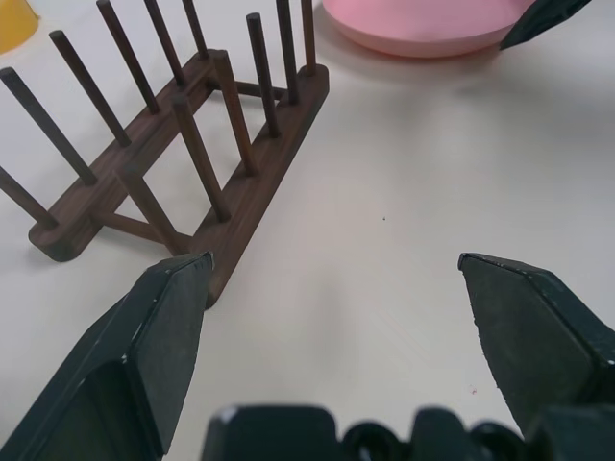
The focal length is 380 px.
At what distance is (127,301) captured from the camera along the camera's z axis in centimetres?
7.0

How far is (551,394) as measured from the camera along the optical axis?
68mm

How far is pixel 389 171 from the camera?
9.57 inches

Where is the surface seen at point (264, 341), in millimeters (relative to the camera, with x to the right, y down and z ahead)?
(-21, 53, 183)

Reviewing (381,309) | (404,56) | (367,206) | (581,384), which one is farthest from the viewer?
(404,56)

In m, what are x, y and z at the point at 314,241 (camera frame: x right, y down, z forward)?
(0.004, 0.005, 0.217)

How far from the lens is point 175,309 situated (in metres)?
0.076

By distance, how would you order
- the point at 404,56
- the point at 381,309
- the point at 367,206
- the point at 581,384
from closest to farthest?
1. the point at 581,384
2. the point at 381,309
3. the point at 367,206
4. the point at 404,56

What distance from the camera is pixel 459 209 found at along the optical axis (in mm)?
220

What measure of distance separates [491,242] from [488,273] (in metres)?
0.128

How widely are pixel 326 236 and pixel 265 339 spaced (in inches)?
2.68

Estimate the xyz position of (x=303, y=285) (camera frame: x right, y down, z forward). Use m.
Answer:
(-0.003, 0.028, 0.200)

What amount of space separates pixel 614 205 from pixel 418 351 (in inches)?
5.85

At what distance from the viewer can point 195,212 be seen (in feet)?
0.776

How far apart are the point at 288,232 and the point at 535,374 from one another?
162 millimetres

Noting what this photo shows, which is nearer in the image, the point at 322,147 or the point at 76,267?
the point at 76,267

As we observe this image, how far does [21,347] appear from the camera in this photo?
0.192 m

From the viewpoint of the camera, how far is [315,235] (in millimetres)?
219

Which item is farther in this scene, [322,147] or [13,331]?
[322,147]

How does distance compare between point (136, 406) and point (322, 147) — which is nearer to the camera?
point (136, 406)

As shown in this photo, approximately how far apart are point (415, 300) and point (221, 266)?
10.1 centimetres

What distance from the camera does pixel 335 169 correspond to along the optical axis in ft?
0.816
